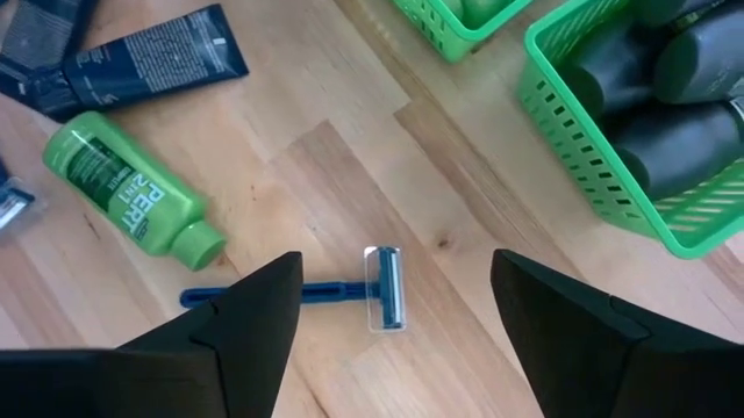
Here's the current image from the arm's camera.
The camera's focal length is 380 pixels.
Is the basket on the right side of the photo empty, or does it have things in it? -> It has several dark bottles in it.
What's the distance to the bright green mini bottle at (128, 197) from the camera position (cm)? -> I'd say 18 centimetres.
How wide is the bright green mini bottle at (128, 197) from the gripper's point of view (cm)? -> Maybe 3 centimetres.
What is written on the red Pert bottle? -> The Pert bottle is green, not red, and its label includes the words "2 in 1".
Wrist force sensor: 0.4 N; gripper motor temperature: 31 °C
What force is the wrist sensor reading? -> 0.4 N
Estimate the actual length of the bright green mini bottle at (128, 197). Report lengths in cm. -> 10 centimetres, roughly.
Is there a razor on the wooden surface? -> Yes, a blue razor is lying on the wooden surface.
